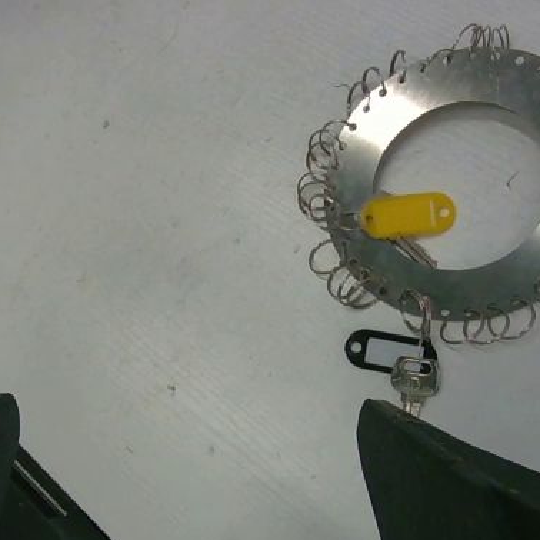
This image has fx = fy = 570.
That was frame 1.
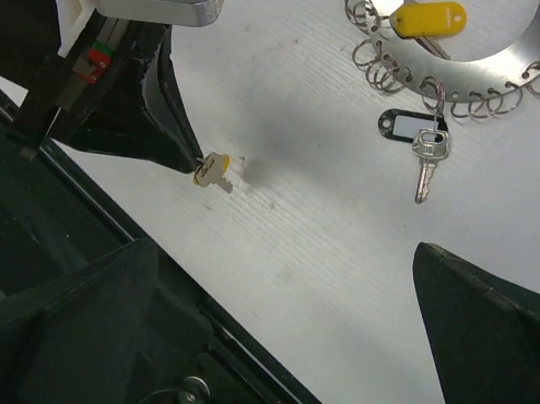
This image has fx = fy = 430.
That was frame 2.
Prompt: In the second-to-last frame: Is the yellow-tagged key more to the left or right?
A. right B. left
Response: A

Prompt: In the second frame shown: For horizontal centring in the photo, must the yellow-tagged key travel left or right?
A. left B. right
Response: A

